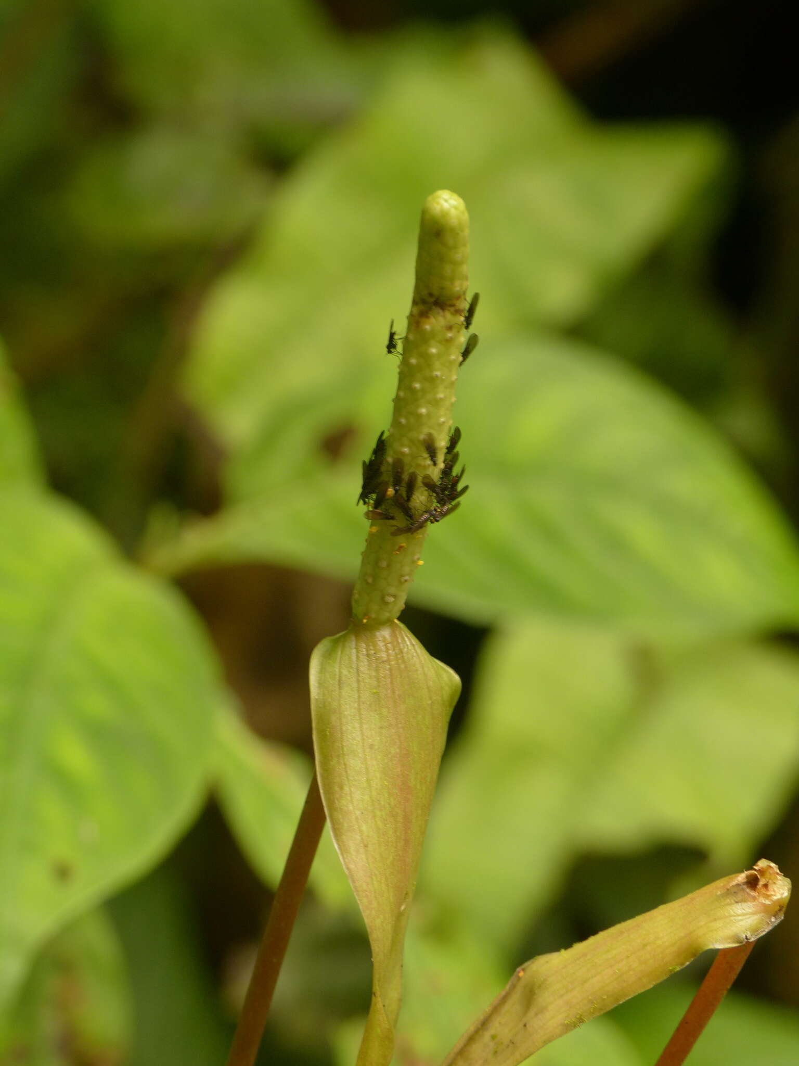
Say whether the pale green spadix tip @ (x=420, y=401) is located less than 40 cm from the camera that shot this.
Yes
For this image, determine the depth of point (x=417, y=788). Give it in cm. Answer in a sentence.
Measured from the camera, point (x=417, y=788) is 15.9 cm away.
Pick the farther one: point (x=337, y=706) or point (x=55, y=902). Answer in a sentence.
In terms of distance to the camera, between point (x=337, y=706) and point (x=55, y=902) the larger belongs to point (x=55, y=902).
